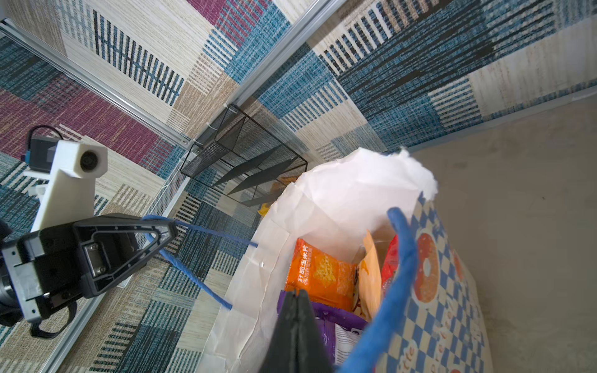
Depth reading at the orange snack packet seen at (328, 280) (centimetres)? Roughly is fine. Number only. 32
